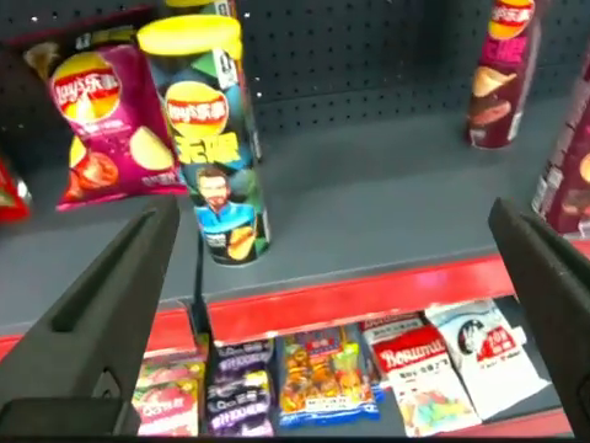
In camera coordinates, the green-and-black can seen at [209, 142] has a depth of 12.3 inches.
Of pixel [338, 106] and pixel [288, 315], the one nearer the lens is pixel [288, 315].
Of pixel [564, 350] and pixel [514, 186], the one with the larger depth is pixel [514, 186].
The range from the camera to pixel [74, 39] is 18.7 inches.
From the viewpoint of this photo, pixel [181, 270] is 15.7 inches away.
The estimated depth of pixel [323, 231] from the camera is 16.5 inches.
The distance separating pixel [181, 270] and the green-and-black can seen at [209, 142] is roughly 5.7 inches.
